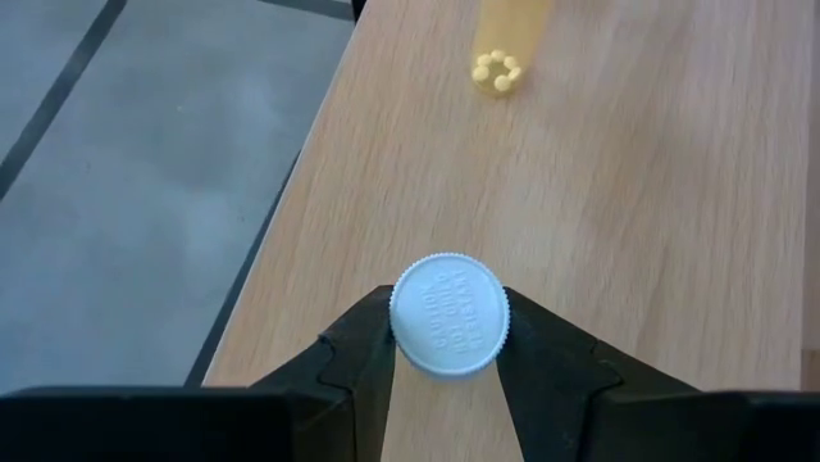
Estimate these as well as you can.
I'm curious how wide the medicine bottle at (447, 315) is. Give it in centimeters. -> 2.5 cm
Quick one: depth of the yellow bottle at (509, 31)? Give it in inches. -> 6.0 in
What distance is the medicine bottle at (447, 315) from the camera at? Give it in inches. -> 3.4 in
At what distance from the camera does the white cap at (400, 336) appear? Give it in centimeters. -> 8.5 cm
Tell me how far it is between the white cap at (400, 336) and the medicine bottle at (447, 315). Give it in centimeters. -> 1.1 cm
